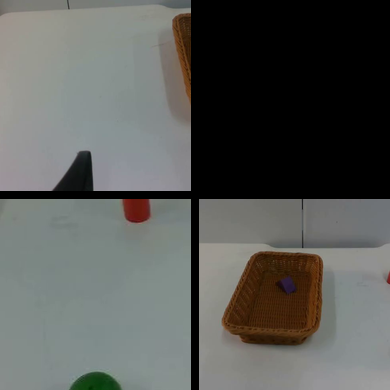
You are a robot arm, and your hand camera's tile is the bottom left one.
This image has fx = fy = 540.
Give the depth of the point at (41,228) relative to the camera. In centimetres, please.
about 60.7 centimetres
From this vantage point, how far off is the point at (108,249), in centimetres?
about 57.0 centimetres
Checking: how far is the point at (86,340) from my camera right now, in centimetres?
about 49.3 centimetres
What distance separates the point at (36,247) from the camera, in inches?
about 23.1 inches
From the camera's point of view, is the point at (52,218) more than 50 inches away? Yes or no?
no
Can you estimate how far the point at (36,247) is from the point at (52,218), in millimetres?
about 48 millimetres
